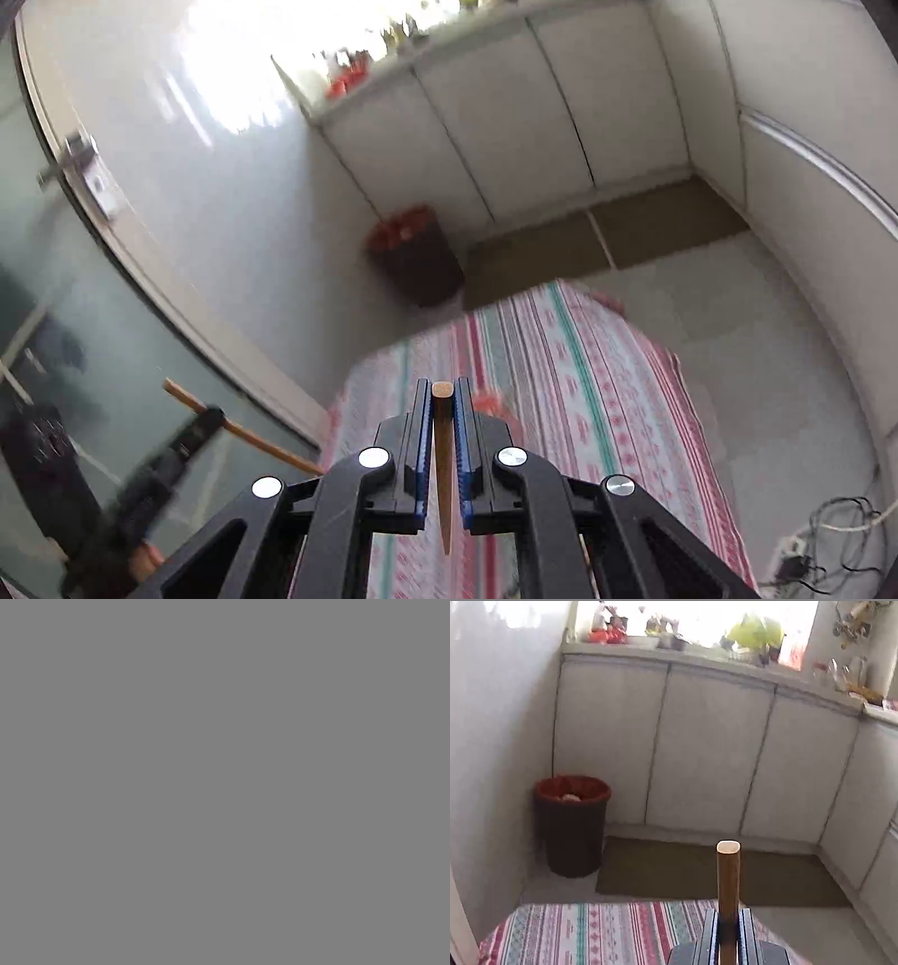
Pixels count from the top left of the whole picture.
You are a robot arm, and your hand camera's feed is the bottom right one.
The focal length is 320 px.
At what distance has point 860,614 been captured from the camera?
137.5 cm

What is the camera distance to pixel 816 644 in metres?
1.517

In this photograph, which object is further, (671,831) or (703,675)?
(671,831)

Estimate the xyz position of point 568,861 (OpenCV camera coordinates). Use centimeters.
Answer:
(-36.5, 25.0, 101.3)

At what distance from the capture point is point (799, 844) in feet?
4.366

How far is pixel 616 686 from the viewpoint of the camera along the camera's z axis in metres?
1.084

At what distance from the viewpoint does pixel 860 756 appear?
43.34 inches

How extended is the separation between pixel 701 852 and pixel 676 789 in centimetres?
28.7

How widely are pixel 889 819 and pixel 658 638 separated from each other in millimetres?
1168

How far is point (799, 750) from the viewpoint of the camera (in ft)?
3.857

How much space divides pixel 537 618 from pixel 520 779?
0.463 meters

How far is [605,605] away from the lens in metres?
1.427

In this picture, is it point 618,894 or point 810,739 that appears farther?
point 810,739

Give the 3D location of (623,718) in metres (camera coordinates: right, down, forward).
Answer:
(-0.187, -0.234, 1.125)

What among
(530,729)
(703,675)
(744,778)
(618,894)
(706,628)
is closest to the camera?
(530,729)

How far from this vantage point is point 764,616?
125.5 centimetres

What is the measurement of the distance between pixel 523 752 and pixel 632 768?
43.3cm
